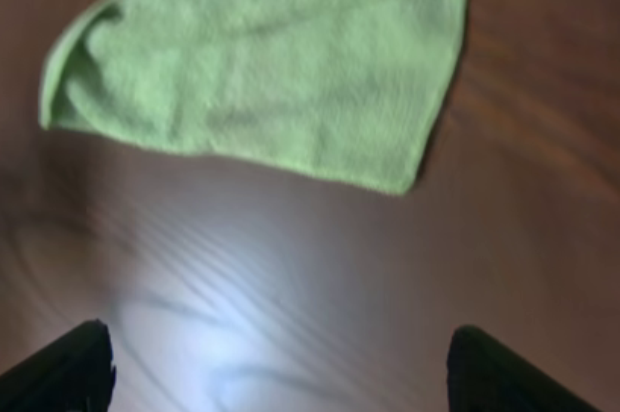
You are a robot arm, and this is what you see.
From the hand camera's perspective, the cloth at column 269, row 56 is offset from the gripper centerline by 12 mm up.
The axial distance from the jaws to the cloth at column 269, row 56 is 255 mm.
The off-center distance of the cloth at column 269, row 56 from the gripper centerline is 6 mm left.
